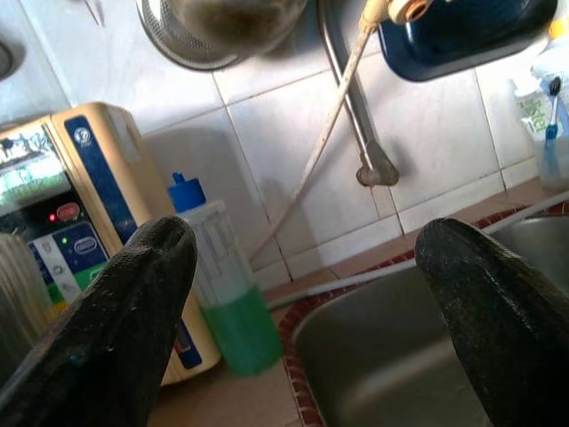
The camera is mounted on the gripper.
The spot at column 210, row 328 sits 14.2 inches from the camera.
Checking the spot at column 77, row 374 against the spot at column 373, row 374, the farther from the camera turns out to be the spot at column 373, row 374.
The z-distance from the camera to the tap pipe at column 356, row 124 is 20.2 inches.
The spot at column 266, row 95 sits 20.2 inches from the camera.
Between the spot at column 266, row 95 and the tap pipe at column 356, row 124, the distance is 5.4 inches.
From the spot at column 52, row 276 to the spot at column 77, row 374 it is 12.8 inches.
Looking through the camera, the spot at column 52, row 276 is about 12.7 inches away.
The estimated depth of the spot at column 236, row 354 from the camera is 14.1 inches.
